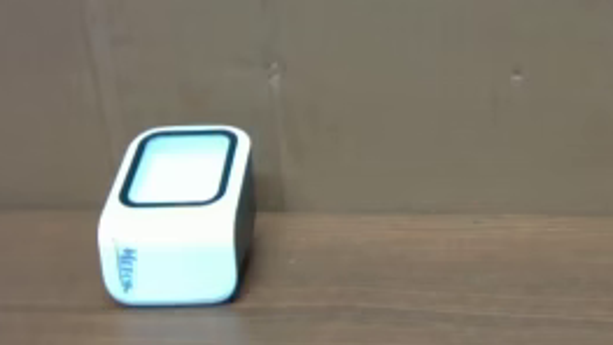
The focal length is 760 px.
[request] Estimate how far the spot at (574, 40) lies from the spot at (264, 210) in the physical scene. Roughly is fine.
[reply] 30 centimetres
[request] Estimate how far the spot at (367, 71) lies from the spot at (593, 52) in the physical scene. Roughly is fine.
[reply] 18 centimetres
[request] Estimate how far the spot at (388, 80) lies from the spot at (50, 276) in the physical scene. Roughly is fine.
[reply] 29 centimetres
